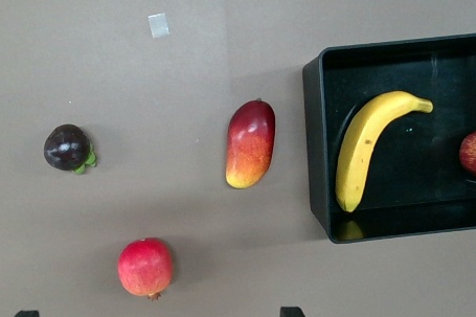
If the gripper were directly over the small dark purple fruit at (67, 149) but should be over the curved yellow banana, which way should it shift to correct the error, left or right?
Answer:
right
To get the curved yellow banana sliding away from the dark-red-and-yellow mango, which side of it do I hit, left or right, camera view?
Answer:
left
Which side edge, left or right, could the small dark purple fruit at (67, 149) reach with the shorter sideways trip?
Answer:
left
